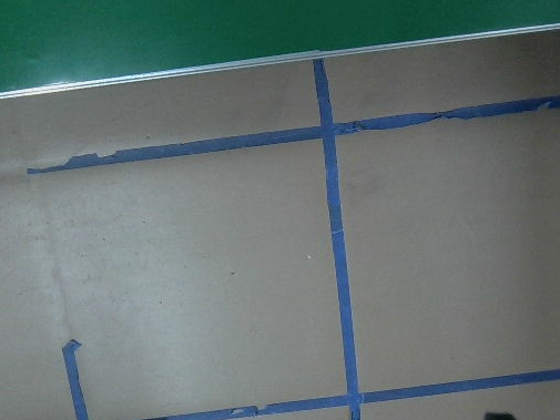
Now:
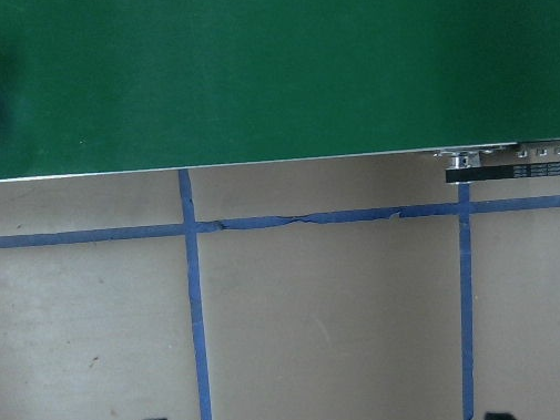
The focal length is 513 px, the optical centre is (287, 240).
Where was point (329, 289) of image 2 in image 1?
[474, 189]
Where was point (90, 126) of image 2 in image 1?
[249, 7]
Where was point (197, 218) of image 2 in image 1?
[336, 120]
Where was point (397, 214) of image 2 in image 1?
[545, 105]
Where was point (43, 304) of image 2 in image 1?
[176, 219]
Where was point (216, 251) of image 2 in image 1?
[356, 153]
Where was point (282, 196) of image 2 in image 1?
[424, 91]
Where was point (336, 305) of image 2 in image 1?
[481, 205]
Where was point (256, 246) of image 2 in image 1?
[398, 146]
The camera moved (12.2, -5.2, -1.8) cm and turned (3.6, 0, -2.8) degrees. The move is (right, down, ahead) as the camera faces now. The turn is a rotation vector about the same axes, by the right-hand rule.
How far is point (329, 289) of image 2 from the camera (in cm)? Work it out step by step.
Same point in image 1: (474, 189)
Lens distortion: small
With the camera's turn undone = (474, 189) rotated by (-3.6, 0, 2.8) degrees = (475, 231)
Disparity in x = 475 − 329 = 146 px
Pixels from centre = 475 − 287 = 188 px
Depth = (focal length × move right − pixels from centre × move ahead) / disparity = (513 × 12.2 − 188 × (-1.8)) / 146 = (6258.6 − (-338.4)) / 146 = 6597 / 146 = 45.2 cm
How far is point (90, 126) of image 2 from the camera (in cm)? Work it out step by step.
Same point in image 1: (249, 7)
Lens distortion: small
With the camera's turn undone = (249, 7) rotated by (-3.6, 0, 2.8) degrees = (260, 43)
Disparity in x = 260 − 90 = 170 px
Pixels from centre = 260 − 287 = -27 px
Depth = (focal length × move right − pixels from centre × move ahead) / disparity = (513 × 12.2 − (-27) × (-1.8)) / 170 = (6258.6 − 48.6) / 170 = 6210 / 170 = 36.5 cm
